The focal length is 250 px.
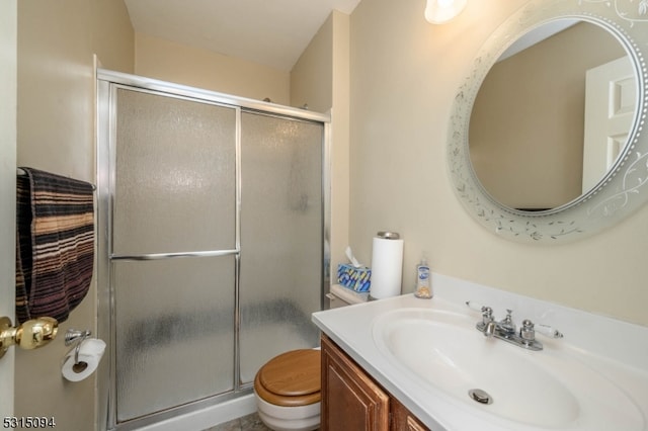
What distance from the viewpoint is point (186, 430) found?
1.42 m

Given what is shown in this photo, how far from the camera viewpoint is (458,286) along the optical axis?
1.02 m

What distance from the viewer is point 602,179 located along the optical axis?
66 centimetres

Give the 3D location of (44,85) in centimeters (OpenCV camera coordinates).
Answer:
(-89, -41, 80)

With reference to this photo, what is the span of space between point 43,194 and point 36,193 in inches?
0.8

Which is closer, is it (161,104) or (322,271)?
(161,104)

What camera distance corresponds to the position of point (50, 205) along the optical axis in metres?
0.69

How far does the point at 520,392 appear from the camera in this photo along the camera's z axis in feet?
2.20

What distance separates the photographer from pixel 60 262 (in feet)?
2.34

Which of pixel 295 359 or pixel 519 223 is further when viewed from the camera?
pixel 295 359

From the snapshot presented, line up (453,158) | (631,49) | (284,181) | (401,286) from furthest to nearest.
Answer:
(284,181), (401,286), (453,158), (631,49)

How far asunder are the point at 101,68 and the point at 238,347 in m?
1.69

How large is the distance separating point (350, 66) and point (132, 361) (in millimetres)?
2215

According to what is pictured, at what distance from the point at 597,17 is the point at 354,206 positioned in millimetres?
1262

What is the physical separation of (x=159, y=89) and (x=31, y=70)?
26.5 inches

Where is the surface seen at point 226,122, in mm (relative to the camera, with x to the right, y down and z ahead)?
(-590, -559, 1524)

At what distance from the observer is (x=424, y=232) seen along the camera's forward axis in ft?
3.88

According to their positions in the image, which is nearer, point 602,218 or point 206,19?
point 602,218

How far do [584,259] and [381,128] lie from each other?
1053 mm

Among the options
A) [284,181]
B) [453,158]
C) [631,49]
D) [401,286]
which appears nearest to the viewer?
[631,49]

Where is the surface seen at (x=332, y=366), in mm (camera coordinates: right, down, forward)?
(29, 510, 851)

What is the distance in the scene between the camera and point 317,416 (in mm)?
1103

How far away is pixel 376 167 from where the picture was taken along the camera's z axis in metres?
1.50
